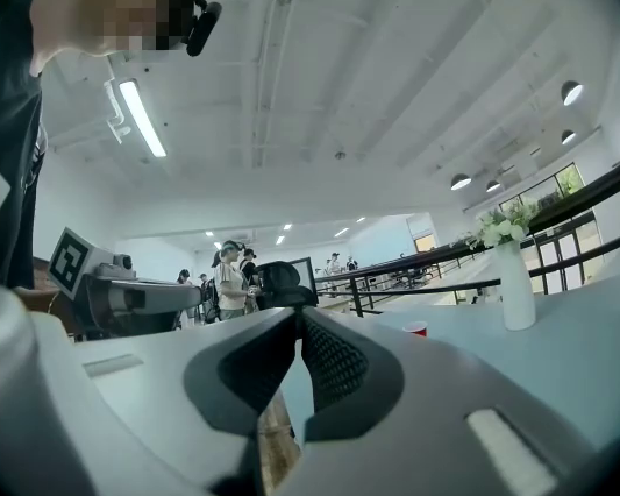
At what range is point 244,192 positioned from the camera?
327.2cm

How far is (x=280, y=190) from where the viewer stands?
3.511m

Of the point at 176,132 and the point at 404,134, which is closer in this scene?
the point at 176,132

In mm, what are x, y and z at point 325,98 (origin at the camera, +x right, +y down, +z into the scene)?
(282, -2411, 2265)

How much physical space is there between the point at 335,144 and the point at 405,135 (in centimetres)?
177.7

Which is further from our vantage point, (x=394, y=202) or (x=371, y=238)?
(x=371, y=238)

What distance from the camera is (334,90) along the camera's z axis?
213.0 cm

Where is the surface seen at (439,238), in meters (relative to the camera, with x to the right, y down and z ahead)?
(4.026, -0.206, 4.873)

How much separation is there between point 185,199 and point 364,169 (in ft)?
13.966

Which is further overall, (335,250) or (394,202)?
(335,250)

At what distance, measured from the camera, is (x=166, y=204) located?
2764mm

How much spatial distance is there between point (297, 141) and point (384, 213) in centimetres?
281.1

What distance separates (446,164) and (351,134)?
3.536 m

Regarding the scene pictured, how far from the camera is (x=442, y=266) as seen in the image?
4.705 meters

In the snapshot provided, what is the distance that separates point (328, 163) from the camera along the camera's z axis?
3.903 m

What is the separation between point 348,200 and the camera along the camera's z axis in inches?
157.73

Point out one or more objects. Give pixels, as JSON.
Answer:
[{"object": "red cup", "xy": [417, 330]}]

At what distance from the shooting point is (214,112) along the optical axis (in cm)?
192.8
